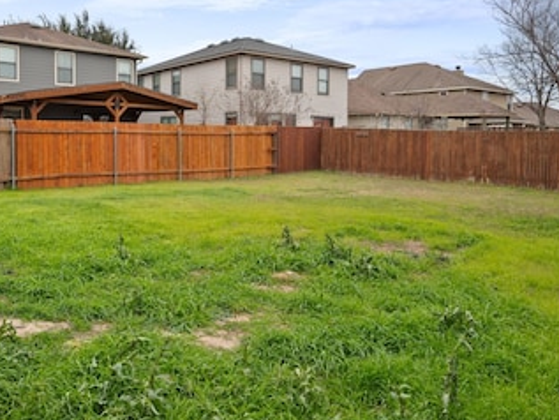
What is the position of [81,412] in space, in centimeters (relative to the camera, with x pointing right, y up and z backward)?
(-86, -87, -225)

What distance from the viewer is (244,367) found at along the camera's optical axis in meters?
2.86

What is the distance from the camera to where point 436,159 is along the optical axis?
16658mm

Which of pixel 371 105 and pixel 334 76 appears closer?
pixel 334 76

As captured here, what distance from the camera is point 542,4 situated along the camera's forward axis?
21504 millimetres

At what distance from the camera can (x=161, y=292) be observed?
13.2ft

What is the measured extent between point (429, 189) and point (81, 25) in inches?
1272

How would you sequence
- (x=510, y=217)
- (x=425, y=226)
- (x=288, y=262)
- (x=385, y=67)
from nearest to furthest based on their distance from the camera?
(x=288, y=262) → (x=425, y=226) → (x=510, y=217) → (x=385, y=67)

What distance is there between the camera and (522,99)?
1001 inches

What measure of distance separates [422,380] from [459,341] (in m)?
0.66

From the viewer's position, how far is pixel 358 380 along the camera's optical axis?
2.87 metres

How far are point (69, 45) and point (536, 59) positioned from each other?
18797mm

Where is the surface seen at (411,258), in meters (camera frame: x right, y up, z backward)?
(1.31, -0.47, -5.81)

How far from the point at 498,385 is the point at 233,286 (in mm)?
2051

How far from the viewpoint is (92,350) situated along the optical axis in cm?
284

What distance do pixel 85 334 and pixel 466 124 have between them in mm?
32282

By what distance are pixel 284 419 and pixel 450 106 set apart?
105 feet

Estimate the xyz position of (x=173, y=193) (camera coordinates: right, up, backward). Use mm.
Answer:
(-2405, 389, -11419)

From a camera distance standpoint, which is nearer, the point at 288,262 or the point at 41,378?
the point at 41,378

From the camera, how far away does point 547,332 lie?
12.8 feet

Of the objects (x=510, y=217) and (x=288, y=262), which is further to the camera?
(x=510, y=217)

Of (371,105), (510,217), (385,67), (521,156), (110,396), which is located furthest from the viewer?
(385,67)

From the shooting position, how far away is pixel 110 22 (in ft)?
121
